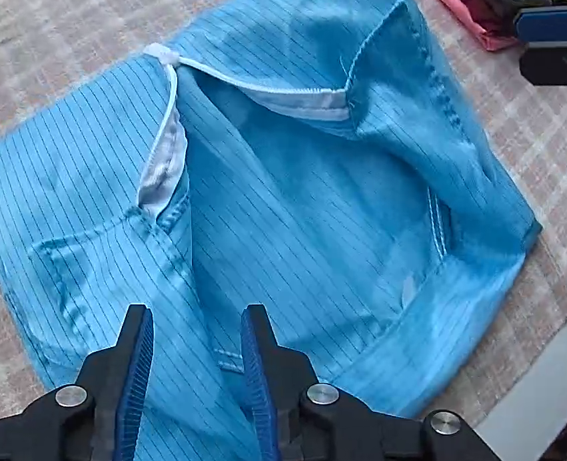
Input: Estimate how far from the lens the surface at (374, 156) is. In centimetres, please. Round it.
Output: 23 cm.
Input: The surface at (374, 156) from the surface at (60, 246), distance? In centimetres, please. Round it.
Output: 18 cm.
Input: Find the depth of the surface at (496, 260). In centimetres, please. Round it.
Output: 24 cm.
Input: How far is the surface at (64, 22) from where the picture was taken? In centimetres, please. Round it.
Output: 27 cm.
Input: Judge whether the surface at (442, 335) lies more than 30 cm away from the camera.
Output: No.
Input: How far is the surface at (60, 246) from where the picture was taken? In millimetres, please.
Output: 174 mm.
